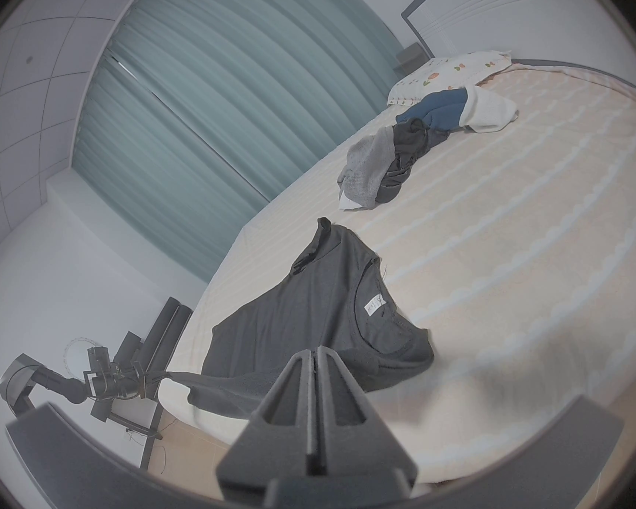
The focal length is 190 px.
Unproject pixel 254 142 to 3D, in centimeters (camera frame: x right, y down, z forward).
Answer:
(-52.9, -94.2, 141.5)

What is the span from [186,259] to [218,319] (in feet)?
6.74

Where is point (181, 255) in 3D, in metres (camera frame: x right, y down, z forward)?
(-1.750, 0.011, 2.137)

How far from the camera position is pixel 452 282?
8.36 inches

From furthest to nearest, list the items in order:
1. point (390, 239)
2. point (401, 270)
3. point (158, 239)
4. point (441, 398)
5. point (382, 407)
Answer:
1. point (158, 239)
2. point (390, 239)
3. point (401, 270)
4. point (382, 407)
5. point (441, 398)

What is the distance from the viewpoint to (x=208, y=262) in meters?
2.31

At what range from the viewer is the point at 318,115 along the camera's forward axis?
51.58 inches

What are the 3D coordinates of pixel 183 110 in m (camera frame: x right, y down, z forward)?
(-1.133, -1.232, 1.162)

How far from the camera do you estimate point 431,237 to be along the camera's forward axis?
27.6 centimetres

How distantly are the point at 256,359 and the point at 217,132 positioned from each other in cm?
174.2

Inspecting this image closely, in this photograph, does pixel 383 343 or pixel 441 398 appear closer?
pixel 441 398

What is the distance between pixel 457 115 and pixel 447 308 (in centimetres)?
45.7

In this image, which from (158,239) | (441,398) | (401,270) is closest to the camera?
(441,398)

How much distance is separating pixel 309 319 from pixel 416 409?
0.23 m

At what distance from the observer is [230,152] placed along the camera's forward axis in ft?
4.77

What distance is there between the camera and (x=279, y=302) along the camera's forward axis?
1.473 feet

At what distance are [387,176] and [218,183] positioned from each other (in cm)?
171.5

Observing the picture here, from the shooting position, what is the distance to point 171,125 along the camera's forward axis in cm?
122.7

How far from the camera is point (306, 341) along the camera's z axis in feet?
1.02

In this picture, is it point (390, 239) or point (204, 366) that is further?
point (204, 366)

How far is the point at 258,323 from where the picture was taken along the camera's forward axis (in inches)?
17.72

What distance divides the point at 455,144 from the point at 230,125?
162.7 cm

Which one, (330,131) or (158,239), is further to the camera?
(158,239)
